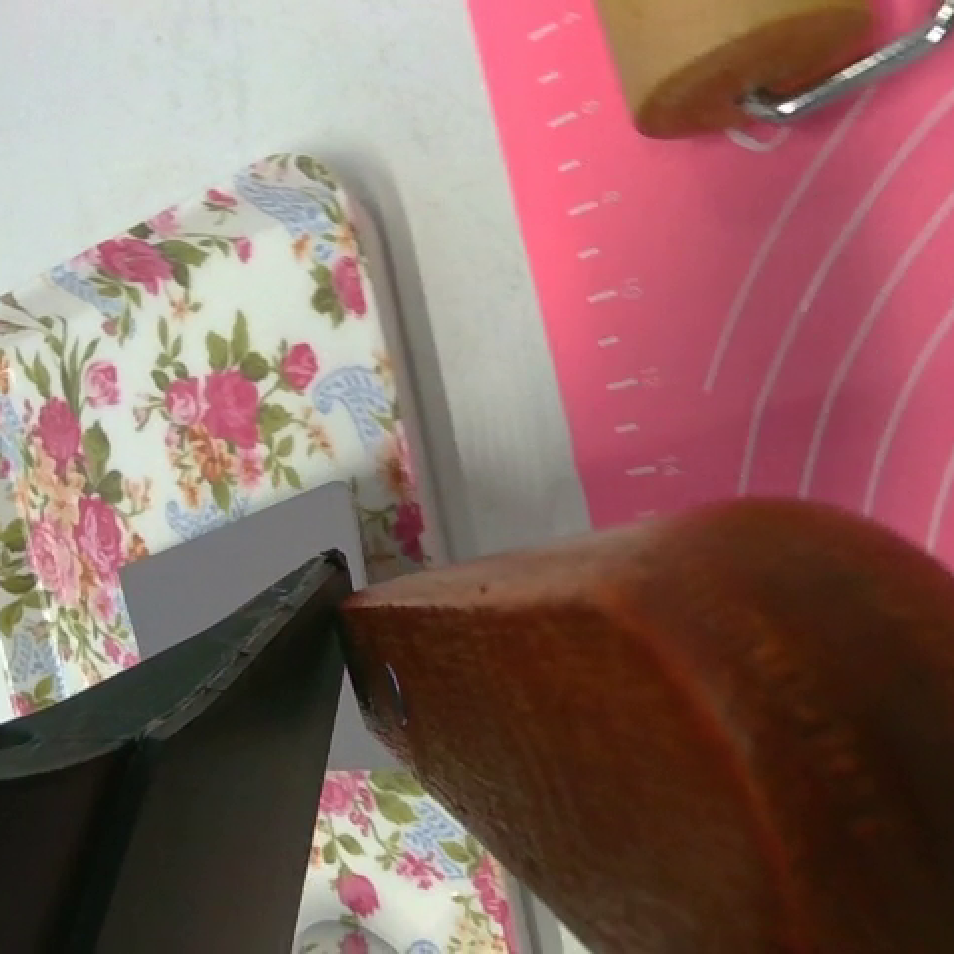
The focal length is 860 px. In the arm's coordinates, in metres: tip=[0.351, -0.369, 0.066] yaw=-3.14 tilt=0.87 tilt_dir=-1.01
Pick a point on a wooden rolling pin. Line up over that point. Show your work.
Wooden rolling pin: pixel (706, 50)
Where the gripper would land: (610, 529)
Gap right in the image: about 0.033 m
Gap up in the image: about 0.085 m
Image right, in the arm's axes = (cos(yaw), sin(yaw)) = (cos(-3.14), sin(-3.14)) = (-1.000, -0.002)
Image up, in the arm's axes = (-sin(yaw), cos(yaw)) = (0.002, -1.000)
Move = gap right * image right + gap up * image up = 0.033 * (-1.000, -0.002) + 0.085 * (0.002, -1.000) = (-0.033, -0.085) m
Goal = tip + move = (0.351, -0.369) + (-0.033, -0.085) = (0.318, -0.454) m
Length of the move = sqrt((-0.033)^2 + (-0.085)^2) = 0.091 m
Lined up already (within 0.02 m)? 0.091 >= 0.02, so no
